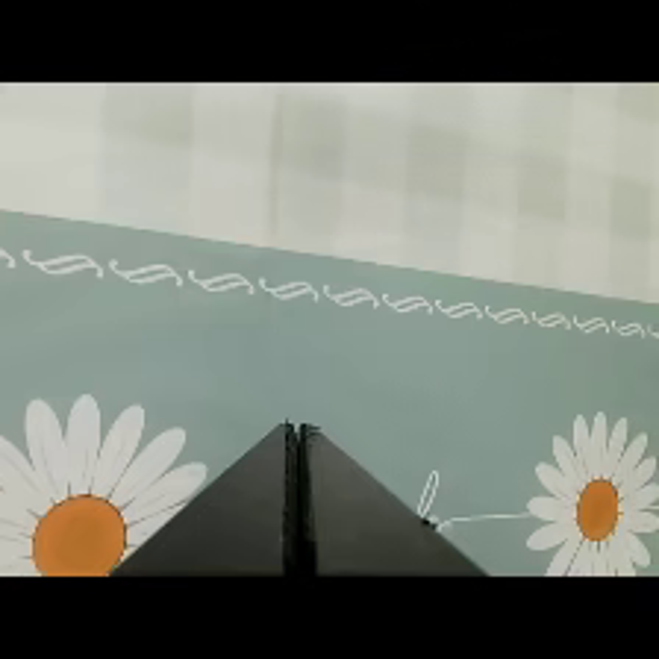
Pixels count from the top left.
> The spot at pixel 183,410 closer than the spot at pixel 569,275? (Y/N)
Y
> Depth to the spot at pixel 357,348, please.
approximately 35.5 centimeters
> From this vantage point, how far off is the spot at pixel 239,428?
approximately 32.4 centimeters
